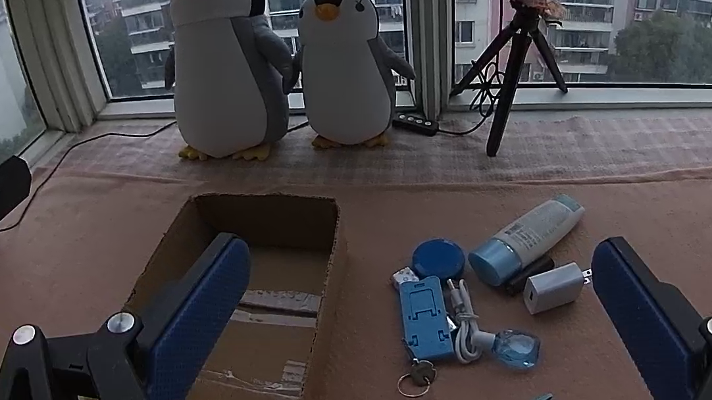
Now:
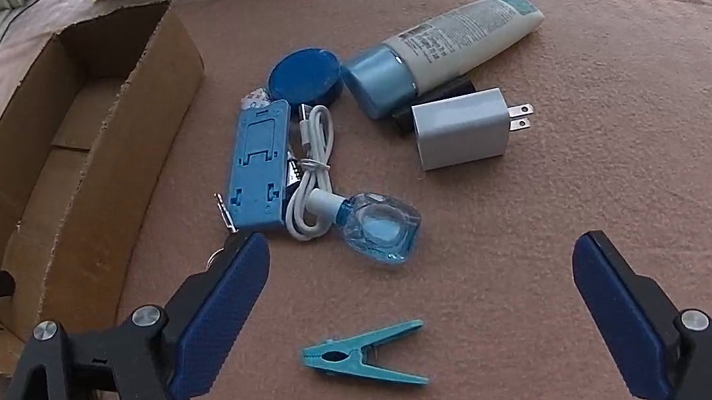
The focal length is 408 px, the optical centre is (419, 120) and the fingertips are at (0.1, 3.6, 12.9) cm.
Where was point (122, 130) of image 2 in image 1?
[330, 300]
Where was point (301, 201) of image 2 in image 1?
[465, 339]
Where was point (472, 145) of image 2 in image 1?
[562, 296]
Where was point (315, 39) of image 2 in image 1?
[432, 231]
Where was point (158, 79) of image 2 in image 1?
[339, 260]
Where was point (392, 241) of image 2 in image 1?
[529, 354]
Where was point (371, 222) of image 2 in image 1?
[515, 345]
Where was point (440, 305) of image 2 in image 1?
[558, 386]
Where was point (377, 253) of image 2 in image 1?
[519, 362]
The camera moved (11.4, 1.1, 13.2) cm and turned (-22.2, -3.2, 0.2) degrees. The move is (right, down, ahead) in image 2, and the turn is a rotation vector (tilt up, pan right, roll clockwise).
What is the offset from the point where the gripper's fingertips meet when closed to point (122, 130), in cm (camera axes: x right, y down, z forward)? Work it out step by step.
Match in image 1: (330, 300)
Lens distortion: too large to triangulate
Depth ≈ 18.8 cm
Right of the camera ≈ -16.9 cm
Down from the camera ≈ 0.6 cm
From the fingertips = (right, down, depth) − fingertips = (-16.9, 0.6, 18.8) − (0.1, 3.6, 12.9) = (-17.0, -3.0, 5.9) cm
If I closed now, would that point be between the fingertips? no
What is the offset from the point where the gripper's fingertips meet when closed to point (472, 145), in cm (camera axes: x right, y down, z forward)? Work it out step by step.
Match in image 1: (562, 296)
Lens distortion: too large to triangulate
Depth ≈ 20.7 cm
Right of the camera = (x − centre x) × depth / focal length = (472 − 419) × 20.7 / 408 = 2.7 cm
Down from the camera = (y − centre y) × depth / focal length = (145 − 120) × 20.7 / 408 = 1.3 cm
From the fingertips = (right, down, depth) − fingertips = (2.7, 1.3, 20.7) − (0.1, 3.6, 12.9) = (2.6, -2.3, 7.8) cm
If I closed now, would that point be between the fingertips? no
